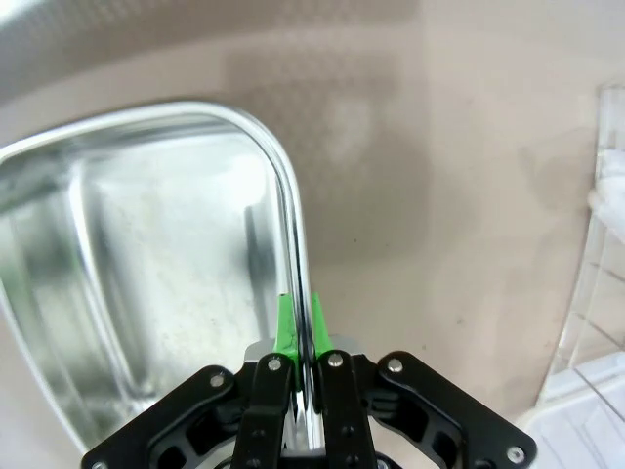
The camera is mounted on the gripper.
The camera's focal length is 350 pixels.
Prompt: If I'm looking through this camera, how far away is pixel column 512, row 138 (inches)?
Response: Estimated at 6.4 inches.

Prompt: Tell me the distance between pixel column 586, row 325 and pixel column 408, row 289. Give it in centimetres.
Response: roughly 15.4 centimetres

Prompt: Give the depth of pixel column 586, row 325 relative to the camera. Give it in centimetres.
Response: About 20.3 centimetres from the camera.

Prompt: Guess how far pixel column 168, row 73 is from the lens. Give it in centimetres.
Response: That's 15.2 centimetres.

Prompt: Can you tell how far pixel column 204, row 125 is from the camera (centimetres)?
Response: 15.3 centimetres.

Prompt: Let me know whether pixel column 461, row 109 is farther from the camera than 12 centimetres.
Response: Yes

